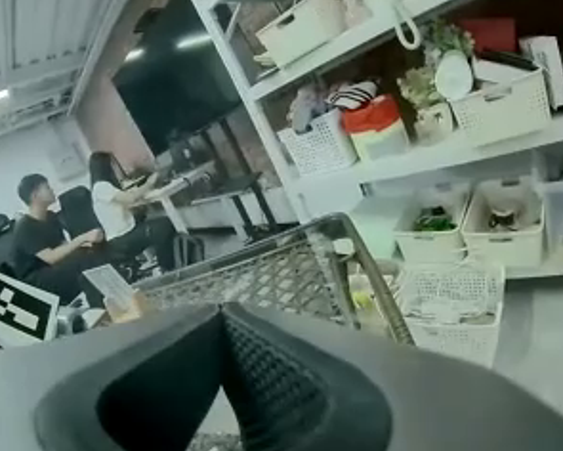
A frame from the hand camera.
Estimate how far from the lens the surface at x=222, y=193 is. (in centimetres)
162.7 centimetres.

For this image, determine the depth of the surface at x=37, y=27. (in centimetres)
About 178.9 centimetres.

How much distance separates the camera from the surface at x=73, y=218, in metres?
Approximately 2.069 metres.

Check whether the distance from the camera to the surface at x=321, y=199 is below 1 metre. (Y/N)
N

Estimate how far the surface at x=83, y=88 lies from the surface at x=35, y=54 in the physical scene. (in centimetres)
It comes to 95.9 centimetres.

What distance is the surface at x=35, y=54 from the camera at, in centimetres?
About 217.8 centimetres from the camera.

